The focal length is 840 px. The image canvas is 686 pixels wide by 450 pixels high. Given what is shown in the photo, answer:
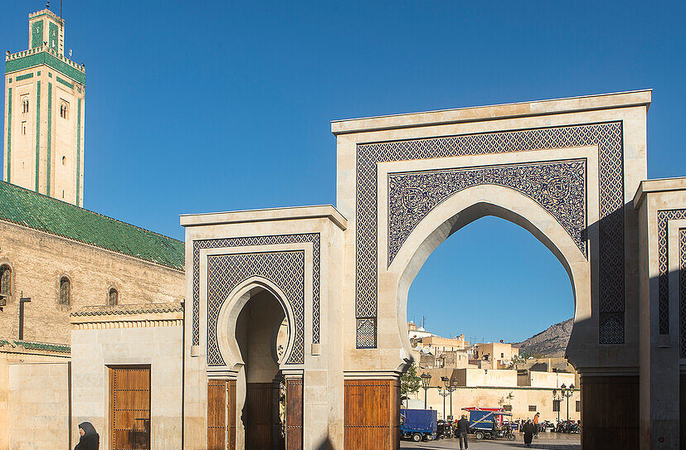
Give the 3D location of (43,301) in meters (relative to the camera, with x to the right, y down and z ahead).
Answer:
(-8.58, 2.19, 23.79)

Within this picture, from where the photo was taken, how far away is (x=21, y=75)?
3898 centimetres

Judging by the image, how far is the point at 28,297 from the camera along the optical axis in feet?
76.1

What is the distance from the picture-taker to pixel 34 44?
39504 mm

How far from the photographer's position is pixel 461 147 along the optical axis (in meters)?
13.7

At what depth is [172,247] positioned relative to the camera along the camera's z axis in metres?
31.7

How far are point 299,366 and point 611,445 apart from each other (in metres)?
4.82

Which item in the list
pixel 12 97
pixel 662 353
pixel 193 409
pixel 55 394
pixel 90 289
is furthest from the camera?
pixel 12 97

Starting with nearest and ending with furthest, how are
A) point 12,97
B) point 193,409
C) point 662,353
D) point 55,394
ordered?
1. point 662,353
2. point 193,409
3. point 55,394
4. point 12,97

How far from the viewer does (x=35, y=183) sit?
37.9 m

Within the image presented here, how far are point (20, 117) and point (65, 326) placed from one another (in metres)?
17.8

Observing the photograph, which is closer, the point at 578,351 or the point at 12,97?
the point at 578,351

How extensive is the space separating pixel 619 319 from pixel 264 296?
6.19 m

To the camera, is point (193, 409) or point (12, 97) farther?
point (12, 97)

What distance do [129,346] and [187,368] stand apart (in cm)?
128

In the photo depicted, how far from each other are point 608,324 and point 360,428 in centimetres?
419

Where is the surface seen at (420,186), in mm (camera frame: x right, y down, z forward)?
(1273, -643, 13837)

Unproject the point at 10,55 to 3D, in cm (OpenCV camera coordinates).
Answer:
(-1582, -805, 3960)

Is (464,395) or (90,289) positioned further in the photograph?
(464,395)

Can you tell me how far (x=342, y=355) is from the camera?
13.6 meters

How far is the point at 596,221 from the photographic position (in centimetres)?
1285

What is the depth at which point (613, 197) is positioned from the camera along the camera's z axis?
12834 mm

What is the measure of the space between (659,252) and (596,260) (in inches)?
49.0
